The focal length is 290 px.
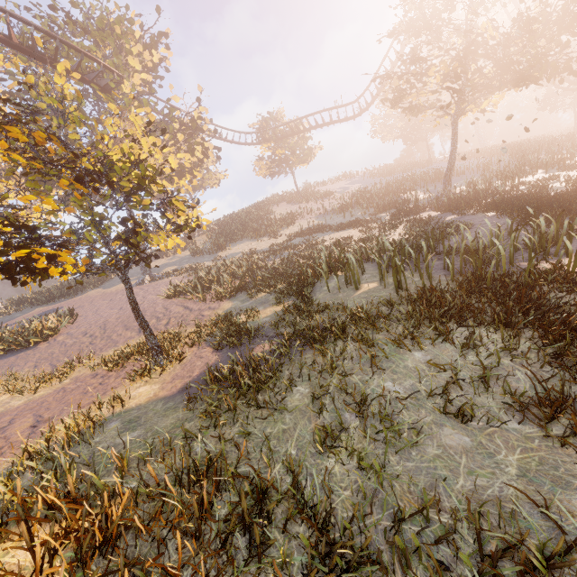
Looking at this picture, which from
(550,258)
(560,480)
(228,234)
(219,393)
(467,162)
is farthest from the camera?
(467,162)

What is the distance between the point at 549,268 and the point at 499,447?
17.6 feet

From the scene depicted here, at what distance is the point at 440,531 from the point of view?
260 centimetres

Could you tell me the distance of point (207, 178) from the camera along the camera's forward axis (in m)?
36.9

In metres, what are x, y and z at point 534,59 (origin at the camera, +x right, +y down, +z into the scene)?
(13.11, -12.20, 15.40)

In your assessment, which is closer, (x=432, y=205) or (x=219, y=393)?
(x=219, y=393)

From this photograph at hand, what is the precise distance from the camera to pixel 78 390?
7.73m

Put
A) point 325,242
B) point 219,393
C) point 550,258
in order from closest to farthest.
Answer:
point 219,393
point 550,258
point 325,242

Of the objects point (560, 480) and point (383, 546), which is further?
point (560, 480)

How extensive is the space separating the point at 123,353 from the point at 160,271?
18.7 metres

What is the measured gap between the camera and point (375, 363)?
481 centimetres

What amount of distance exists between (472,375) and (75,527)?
5.43m

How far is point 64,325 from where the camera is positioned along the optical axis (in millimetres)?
14305

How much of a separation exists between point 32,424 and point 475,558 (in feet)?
26.3

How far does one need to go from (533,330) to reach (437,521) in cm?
400

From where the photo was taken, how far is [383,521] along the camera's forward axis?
2.77 meters

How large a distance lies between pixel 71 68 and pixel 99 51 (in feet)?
10.0

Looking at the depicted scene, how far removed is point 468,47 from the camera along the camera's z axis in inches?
614

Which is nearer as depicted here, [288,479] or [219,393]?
[288,479]

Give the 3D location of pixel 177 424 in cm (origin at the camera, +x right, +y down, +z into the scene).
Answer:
(-172, 210, 446)

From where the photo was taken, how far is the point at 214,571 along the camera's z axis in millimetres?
2510

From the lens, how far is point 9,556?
281 centimetres

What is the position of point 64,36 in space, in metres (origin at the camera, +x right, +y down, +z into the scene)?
(-14.49, -16.30, 18.66)
